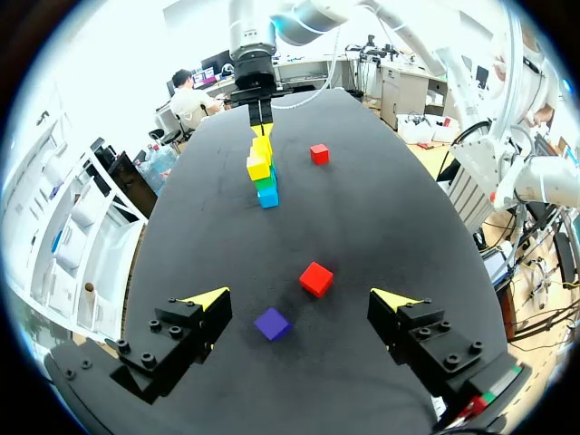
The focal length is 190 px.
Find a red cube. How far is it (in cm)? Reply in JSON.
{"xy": [317, 278], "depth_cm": 22.5}
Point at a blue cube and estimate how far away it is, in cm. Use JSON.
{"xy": [266, 195], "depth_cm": 31.9}
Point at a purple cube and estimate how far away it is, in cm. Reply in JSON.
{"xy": [273, 325], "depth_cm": 19.5}
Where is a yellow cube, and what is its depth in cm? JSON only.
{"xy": [256, 165], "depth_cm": 28.1}
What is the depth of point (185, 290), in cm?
26.3
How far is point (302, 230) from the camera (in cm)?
30.2
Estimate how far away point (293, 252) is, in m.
0.28
